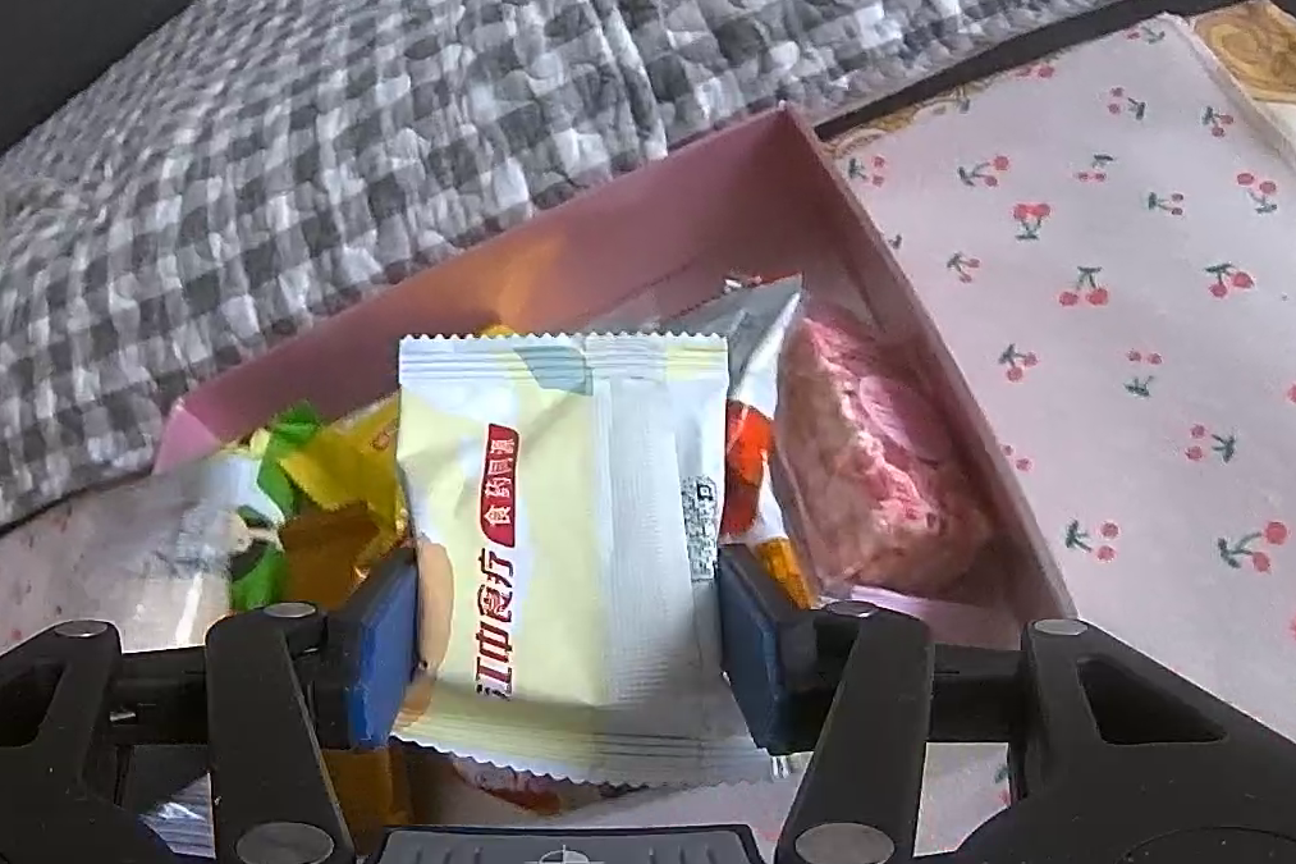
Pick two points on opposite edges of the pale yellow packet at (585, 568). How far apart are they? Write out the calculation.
Physical span ≈ 6.3 cm
Opposite edges: (585, 334), (585, 780)
Span in pixels = 780 - 334 = 446 px
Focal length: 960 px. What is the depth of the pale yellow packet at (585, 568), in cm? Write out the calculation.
Distance = focal length · physical span / span in pixels = 960 · 6.3 / 446 = 13.6 cm
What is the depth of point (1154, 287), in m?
0.23
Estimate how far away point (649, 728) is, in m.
0.12
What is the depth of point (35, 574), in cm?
40.1
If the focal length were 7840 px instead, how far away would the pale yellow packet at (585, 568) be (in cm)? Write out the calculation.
Distance = focal length · physical span / span in pixels = 7840 · 6.3 / 446 = 110.7 cm
